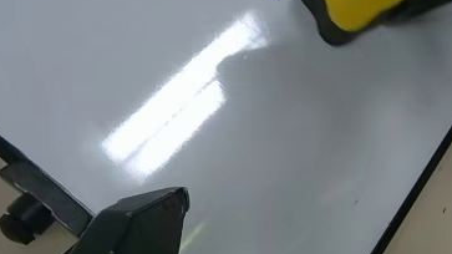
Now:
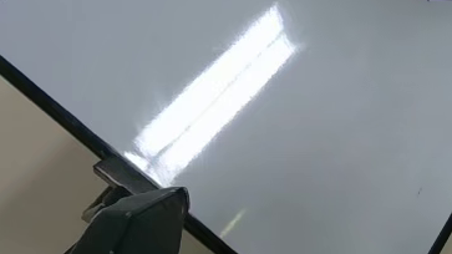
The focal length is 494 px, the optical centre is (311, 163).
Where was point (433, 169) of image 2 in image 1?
[370, 182]
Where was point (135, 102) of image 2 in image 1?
[49, 105]
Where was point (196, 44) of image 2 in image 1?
[120, 45]
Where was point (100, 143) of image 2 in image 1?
[7, 147]
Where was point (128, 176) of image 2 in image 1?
[37, 182]
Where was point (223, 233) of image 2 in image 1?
hidden
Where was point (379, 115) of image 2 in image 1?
[315, 125]
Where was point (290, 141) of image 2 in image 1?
[219, 150]
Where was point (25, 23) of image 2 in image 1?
out of view
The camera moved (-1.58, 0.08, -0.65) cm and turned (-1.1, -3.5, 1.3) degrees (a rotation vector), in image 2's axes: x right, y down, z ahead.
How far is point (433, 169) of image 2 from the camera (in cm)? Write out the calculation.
Match in image 1: (370, 182)
Lens distortion: small
With the camera's turn undone = (370, 182) rotated by (1.1, 3.5, -1.3) degrees = (401, 171)
Parallax in x = 401 - 433 = -32 px
Pixels from centre = 401 - 311 = 90 px
Depth = (focal length * move right - pixels from centre * move ahead) / parallax = (494 * (-1.58) - 90 * (-0.65)) / (-32) = (-780.52 - (-58.5)) / (-32) = -722.02 / (-32) = 22.6 cm
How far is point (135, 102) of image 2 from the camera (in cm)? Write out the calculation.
Match in image 1: (49, 105)
Lens distortion: small
With the camera's turn undone = (49, 105) rotated by (1.1, 3.5, -1.3) degrees = (85, 103)
Parallax in x = 85 - 135 = -50 px
Pixels from centre = 85 - 311 = -226 px
Depth = (focal length * move right - pixels from centre * move ahead) / parallax = (494 * (-1.58) - (-226) * (-0.65)) / (-50) = (-780.52 - 146.9) / (-50) = -927.42 / (-50) = 18.5 cm
